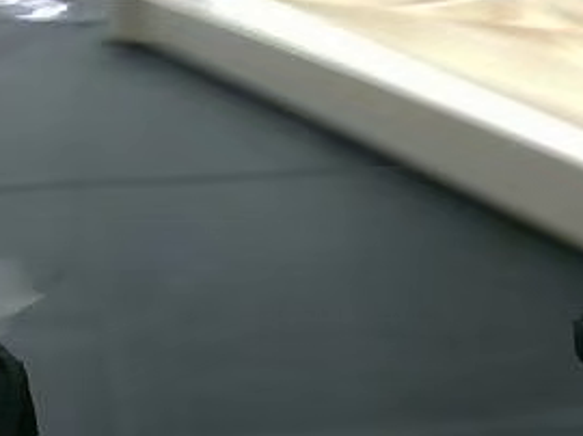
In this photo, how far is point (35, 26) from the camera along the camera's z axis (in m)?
0.660

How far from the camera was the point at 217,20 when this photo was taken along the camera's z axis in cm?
55.9

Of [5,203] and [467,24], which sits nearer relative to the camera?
[5,203]

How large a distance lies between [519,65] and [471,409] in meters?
0.297

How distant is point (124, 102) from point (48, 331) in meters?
0.244

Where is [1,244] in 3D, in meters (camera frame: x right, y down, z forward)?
(-0.120, 0.011, 0.363)

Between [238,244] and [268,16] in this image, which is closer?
[238,244]

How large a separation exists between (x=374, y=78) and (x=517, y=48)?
12.4 cm

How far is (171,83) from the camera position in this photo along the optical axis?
55.9cm

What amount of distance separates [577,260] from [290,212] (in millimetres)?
124

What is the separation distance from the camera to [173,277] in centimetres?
34.5

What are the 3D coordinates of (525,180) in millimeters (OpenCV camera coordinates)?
(104, -16, 393)

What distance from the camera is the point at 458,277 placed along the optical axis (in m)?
0.352

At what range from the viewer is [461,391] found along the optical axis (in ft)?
0.925

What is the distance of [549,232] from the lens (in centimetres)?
39.0

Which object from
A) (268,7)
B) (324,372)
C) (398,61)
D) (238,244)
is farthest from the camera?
(268,7)

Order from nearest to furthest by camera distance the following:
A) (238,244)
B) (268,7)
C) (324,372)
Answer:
(324,372), (238,244), (268,7)

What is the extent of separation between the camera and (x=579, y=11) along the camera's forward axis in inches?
25.25

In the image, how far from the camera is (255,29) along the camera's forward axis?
0.531m

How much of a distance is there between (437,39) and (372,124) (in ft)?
0.426

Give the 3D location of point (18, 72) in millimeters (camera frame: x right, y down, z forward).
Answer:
(-175, -94, 568)

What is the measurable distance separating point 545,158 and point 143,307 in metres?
0.183

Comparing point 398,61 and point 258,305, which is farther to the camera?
point 398,61
